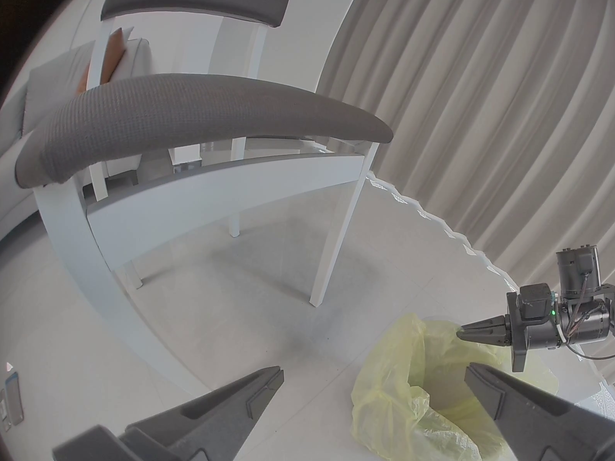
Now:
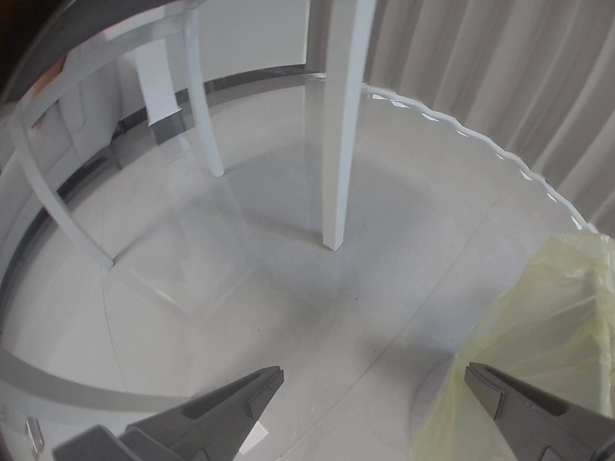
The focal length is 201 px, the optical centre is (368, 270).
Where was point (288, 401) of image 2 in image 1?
[278, 399]
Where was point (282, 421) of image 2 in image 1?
[275, 413]
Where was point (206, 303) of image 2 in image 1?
[216, 335]
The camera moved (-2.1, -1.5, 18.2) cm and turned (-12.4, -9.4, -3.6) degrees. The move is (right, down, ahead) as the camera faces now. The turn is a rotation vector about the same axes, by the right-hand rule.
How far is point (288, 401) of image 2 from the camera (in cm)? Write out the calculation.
Match in image 1: (278, 399)
Lens distortion: too large to triangulate
Depth ~ 24.2 cm
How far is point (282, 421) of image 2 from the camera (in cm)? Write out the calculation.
Match in image 1: (275, 413)
Lens distortion: too large to triangulate
Depth ~ 22.6 cm
